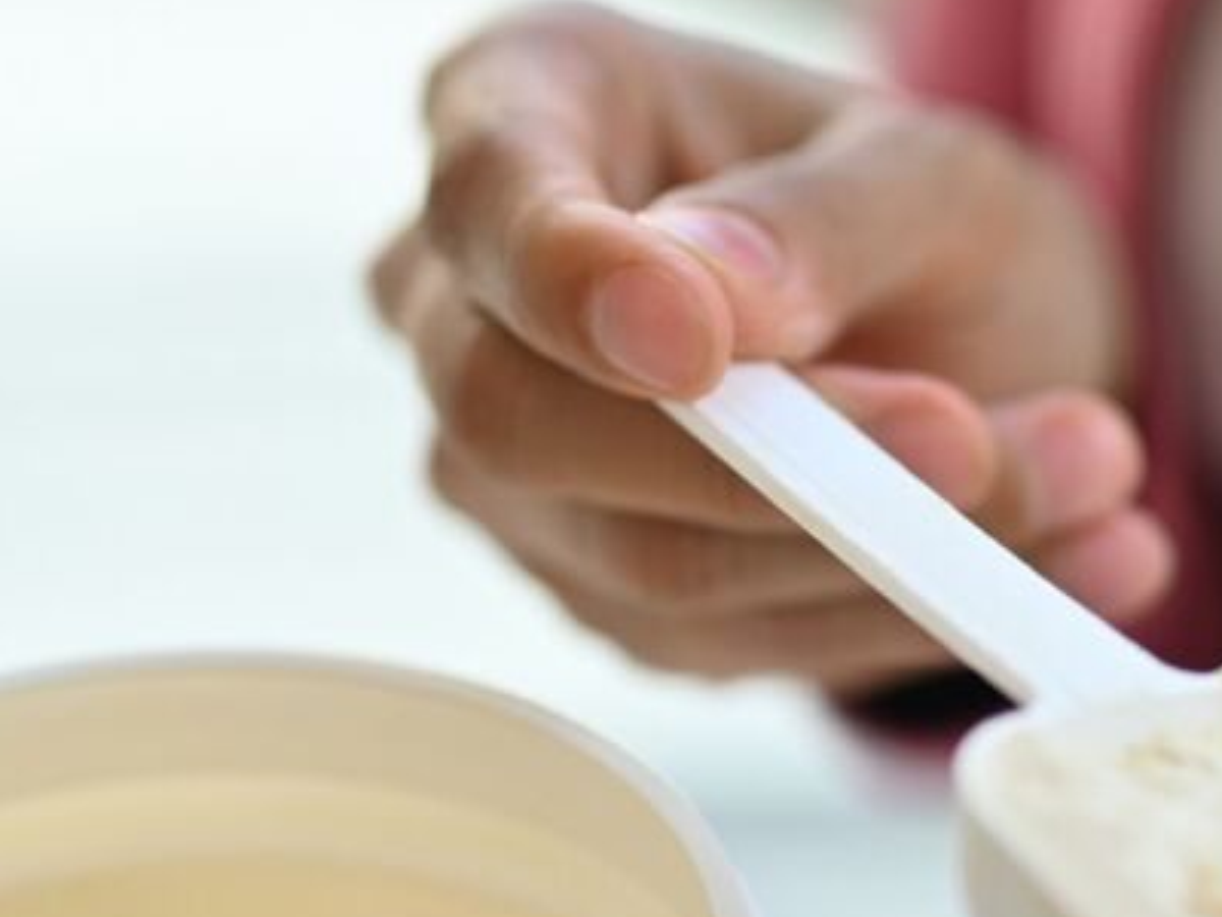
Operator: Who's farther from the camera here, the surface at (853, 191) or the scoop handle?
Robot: The surface at (853, 191).
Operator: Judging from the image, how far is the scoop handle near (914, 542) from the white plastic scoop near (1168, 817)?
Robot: 62 mm.
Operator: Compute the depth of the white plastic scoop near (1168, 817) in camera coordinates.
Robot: 533 mm.
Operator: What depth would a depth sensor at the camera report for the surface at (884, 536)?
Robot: 580 mm.
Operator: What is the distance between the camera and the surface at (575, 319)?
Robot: 606 mm.
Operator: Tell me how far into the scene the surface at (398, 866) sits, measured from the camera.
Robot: 580 mm.
